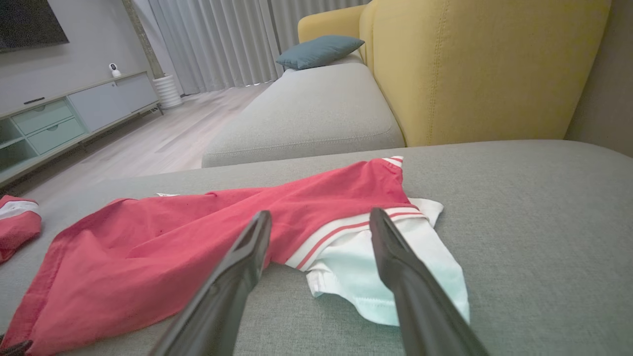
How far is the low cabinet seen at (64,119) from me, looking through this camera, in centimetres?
around 182.2 centimetres
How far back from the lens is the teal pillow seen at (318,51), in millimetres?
around 1519 millimetres
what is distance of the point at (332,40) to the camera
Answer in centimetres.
around 160.4 centimetres
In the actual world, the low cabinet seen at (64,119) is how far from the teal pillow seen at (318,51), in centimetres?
around 204.3 centimetres
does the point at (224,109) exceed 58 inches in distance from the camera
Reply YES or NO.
YES
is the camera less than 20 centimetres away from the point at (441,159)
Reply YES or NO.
NO
